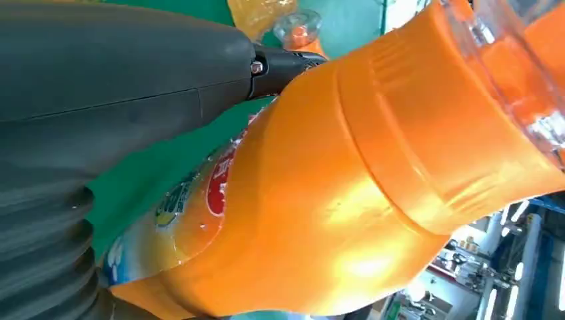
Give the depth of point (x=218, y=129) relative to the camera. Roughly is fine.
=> It's 15 in away.
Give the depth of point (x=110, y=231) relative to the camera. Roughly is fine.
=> It's 12 in away.
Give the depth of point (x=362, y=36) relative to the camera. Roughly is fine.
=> It's 23 in away.
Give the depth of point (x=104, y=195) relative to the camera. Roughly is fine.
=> It's 11 in away.
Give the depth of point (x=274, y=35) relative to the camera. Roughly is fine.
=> It's 15 in away.
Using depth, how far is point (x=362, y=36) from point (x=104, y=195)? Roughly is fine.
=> About 22 in apart.
